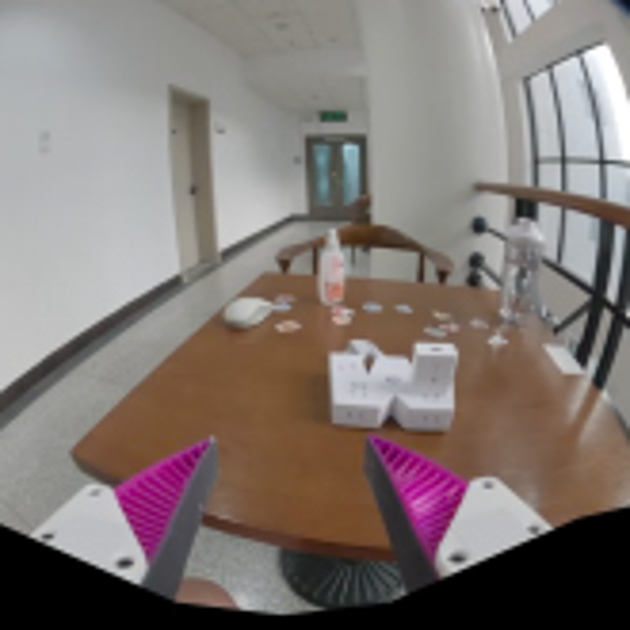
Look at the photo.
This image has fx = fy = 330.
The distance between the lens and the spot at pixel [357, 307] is 673 mm.
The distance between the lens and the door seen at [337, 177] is 7031 mm.
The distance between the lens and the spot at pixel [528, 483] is 249 mm.
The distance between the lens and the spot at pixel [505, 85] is 4324 mm.
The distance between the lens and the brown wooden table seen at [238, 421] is 355 mm.
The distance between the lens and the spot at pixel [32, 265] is 1415 mm.
